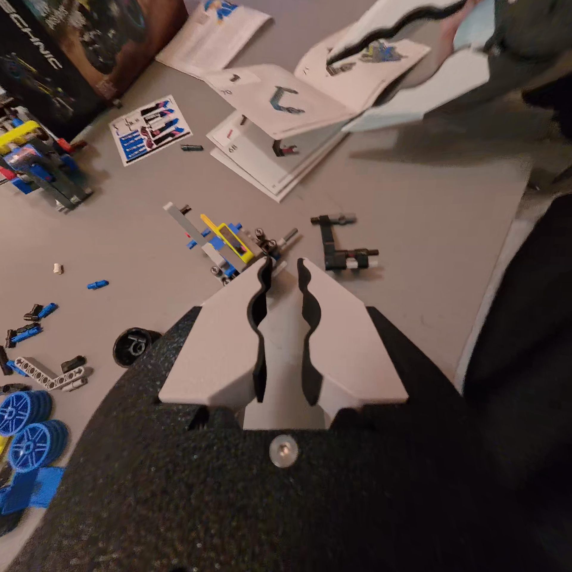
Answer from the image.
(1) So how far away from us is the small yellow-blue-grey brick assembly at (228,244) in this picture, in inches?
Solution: Roughly 6.8 in
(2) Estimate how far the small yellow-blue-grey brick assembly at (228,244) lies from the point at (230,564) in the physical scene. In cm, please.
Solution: Roughly 15.8 cm
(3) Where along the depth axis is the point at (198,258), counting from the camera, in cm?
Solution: Roughly 22.5 cm
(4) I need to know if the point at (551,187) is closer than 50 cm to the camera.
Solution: Yes
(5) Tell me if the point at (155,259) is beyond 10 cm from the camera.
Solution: Yes
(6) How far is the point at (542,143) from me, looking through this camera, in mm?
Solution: Roughly 228 mm
